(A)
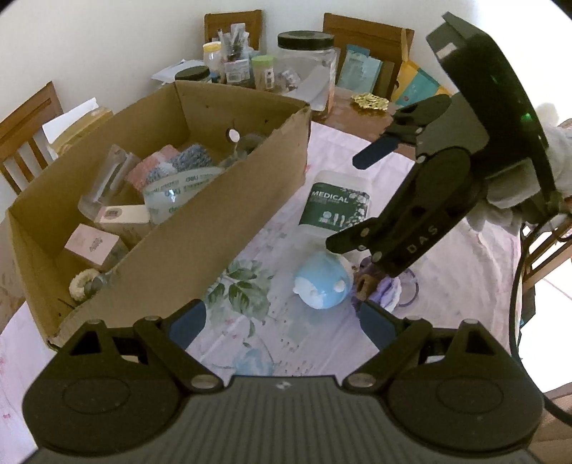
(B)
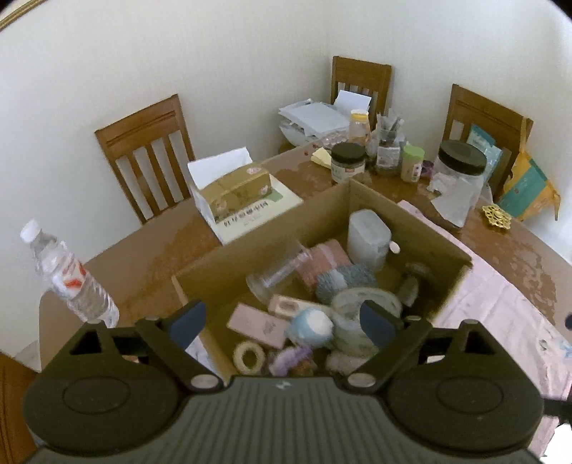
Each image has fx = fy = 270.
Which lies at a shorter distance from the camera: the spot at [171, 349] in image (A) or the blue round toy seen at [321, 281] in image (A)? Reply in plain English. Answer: Weighing the spot at [171, 349] in image (A) against the blue round toy seen at [321, 281] in image (A) for camera distance, the nearer is the spot at [171, 349] in image (A).
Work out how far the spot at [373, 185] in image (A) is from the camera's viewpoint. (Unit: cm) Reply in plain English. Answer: The picture puts the spot at [373, 185] in image (A) at a depth of 31.3 centimetres.
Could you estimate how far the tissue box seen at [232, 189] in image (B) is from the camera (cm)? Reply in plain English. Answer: From the lens, the tissue box seen at [232, 189] in image (B) is about 46.0 centimetres away.
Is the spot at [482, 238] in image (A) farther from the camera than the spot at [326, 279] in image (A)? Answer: Yep
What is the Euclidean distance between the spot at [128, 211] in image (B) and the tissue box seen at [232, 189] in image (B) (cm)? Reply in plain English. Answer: The 3D distance between the spot at [128, 211] in image (B) and the tissue box seen at [232, 189] in image (B) comes to 91.8 centimetres.
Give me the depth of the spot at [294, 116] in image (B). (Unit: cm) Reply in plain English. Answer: The spot at [294, 116] in image (B) has a depth from the camera of 114.3 centimetres.
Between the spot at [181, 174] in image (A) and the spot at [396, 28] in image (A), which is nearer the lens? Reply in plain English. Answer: Comparing the spot at [396, 28] in image (A) and the spot at [181, 174] in image (A), the smaller distance from the camera belongs to the spot at [181, 174] in image (A).
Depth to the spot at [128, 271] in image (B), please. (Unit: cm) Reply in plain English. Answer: The spot at [128, 271] in image (B) sits 45.3 centimetres from the camera.
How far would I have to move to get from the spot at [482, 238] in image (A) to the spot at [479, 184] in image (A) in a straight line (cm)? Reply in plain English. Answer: As the crow flies, the spot at [482, 238] in image (A) to the spot at [479, 184] in image (A) is 21.7 centimetres.
